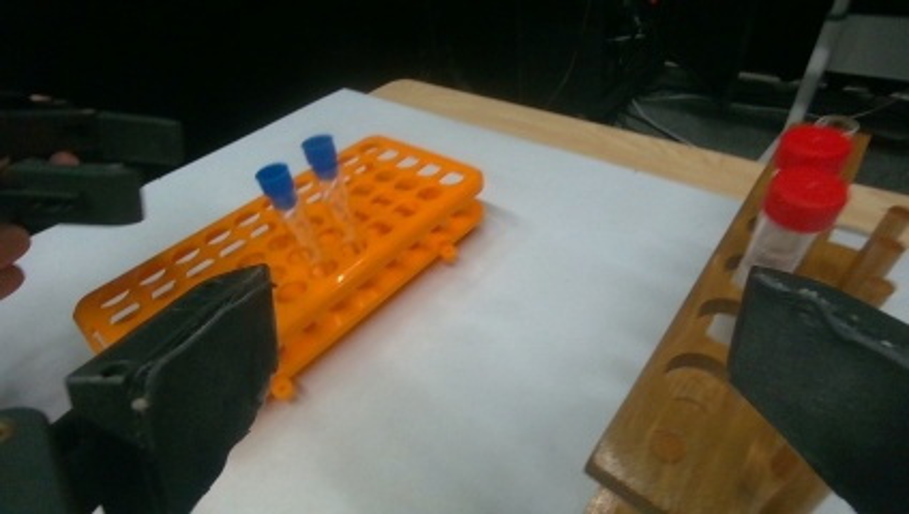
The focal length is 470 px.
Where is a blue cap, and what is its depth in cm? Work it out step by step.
Pixel: (275, 183)
Edges: (269, 165), (284, 209)
Apparent size = sqrt((284 - 269)^2 + (209 - 165)^2) = 46 px
True size ≈ 2.3 cm
Depth = focal length * true size / apparent size = 470 * 2.3 / 46 = 23.5 cm
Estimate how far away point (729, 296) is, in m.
0.17
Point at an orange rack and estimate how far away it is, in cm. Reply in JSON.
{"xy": [414, 189], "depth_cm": 32.0}
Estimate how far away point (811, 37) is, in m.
1.67
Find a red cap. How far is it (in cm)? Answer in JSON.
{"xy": [807, 198], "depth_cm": 14.1}
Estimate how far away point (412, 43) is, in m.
1.56
